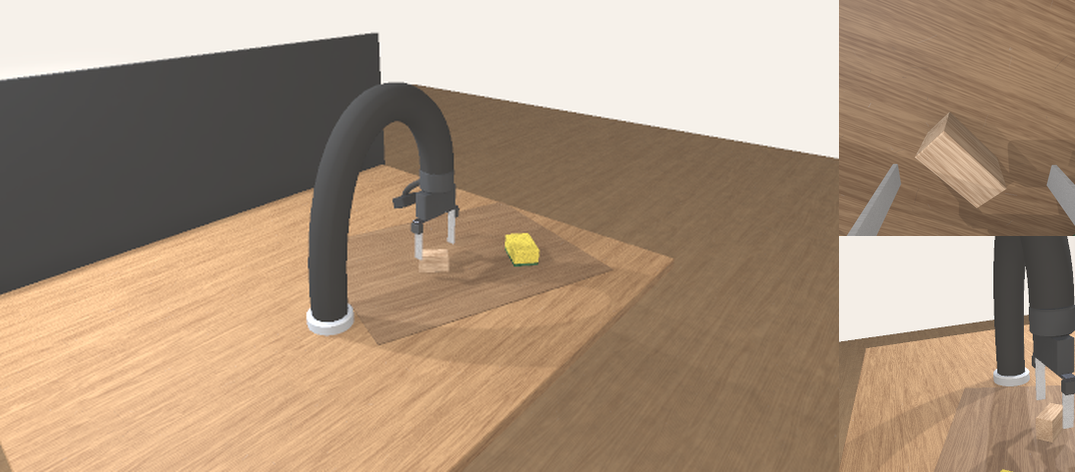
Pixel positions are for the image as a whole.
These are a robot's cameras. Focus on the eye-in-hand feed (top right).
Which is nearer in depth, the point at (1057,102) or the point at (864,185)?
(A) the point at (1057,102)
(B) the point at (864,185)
(A)
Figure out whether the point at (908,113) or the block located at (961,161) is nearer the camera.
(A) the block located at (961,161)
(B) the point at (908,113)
(A)
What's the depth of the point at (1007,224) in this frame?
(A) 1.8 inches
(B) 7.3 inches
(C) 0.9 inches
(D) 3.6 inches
(B)
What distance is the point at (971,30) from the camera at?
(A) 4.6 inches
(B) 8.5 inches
(A)
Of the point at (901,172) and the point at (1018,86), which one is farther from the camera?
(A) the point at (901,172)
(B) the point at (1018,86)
(A)
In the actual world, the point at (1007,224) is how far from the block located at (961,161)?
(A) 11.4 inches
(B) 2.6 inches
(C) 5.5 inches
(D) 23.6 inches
(C)
